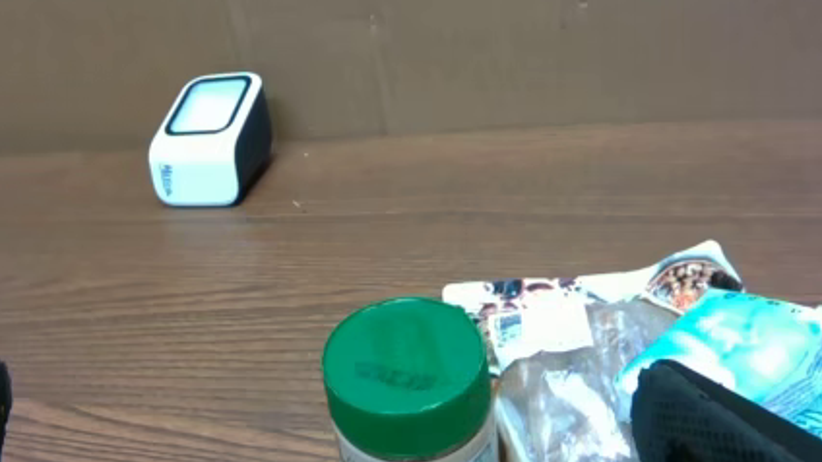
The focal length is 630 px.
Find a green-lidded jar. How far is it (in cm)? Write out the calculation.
Location: (402, 396)
Edge pixels: (334, 422), (492, 396)
Size in the image = √((492 - 334)² + (422 - 396)²) = 160 px
Actual size ≈ 6.1 cm
Distance from the camera = focal length · actual size / size in the image = 630 · 6.1 / 160 = 24.0 cm
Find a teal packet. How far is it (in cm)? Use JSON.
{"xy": [757, 346], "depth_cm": 23.5}
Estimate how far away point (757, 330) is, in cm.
24.1
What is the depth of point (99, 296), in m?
0.48
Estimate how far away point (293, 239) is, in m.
0.50
